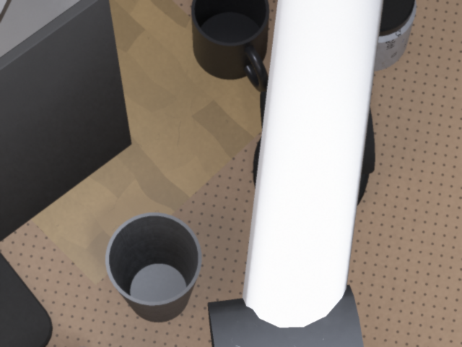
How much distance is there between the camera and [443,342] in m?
1.48

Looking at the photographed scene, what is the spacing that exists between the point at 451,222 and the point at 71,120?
409 millimetres

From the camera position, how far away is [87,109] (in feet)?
4.31

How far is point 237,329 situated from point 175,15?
0.65m

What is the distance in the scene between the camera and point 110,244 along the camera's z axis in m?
1.40

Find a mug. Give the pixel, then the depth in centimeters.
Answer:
(232, 29), 158.0 centimeters

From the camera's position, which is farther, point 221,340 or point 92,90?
point 92,90

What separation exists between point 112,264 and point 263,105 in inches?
7.49

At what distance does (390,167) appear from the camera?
1.54m

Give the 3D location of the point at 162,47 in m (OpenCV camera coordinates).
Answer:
(-0.067, -0.123, 1.578)

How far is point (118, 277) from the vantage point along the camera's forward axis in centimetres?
143.0

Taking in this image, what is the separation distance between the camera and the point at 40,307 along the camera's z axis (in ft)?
4.86

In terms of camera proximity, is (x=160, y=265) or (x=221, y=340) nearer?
(x=221, y=340)

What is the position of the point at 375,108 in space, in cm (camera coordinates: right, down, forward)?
(13.9, -6.2, 155.8)

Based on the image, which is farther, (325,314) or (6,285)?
(6,285)

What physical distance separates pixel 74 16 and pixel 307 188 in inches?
10.45

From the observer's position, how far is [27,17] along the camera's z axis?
1.57 meters

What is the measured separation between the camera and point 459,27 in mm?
1586
